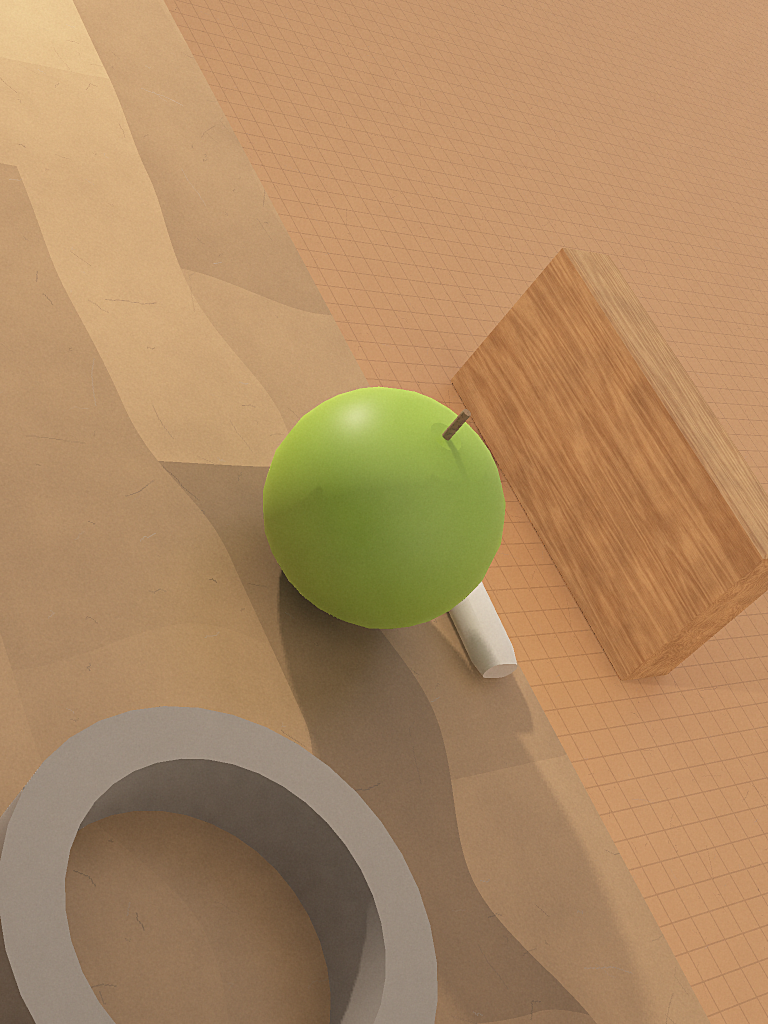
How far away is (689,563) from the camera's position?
1870 millimetres

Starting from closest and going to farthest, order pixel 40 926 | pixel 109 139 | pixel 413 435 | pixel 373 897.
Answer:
1. pixel 40 926
2. pixel 373 897
3. pixel 413 435
4. pixel 109 139

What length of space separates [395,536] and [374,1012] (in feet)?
0.395

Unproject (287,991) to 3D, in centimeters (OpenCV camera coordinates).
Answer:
(-2.2, 10.9, 33.9)

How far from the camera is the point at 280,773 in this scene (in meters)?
0.346

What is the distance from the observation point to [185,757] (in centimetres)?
33.4

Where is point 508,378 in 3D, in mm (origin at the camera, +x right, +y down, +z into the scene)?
(176, -188, 2098)

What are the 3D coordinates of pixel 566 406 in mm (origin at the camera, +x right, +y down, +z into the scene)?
(248, -143, 2019)

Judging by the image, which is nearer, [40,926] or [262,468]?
[40,926]

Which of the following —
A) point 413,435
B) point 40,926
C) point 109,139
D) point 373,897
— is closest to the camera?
point 40,926

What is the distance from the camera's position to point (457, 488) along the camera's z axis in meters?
0.393

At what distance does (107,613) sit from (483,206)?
230.9 cm

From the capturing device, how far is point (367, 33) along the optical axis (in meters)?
2.794

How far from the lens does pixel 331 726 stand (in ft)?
1.310

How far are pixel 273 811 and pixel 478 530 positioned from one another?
0.096m

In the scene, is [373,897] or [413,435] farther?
[413,435]

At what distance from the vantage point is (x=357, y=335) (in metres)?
2.130

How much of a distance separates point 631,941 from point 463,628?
10.1cm

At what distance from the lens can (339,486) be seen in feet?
1.271

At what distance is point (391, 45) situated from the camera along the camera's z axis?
281.9cm

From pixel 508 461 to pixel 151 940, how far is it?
1.793 meters

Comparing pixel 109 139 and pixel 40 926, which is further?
pixel 109 139

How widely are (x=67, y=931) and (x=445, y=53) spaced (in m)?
2.829
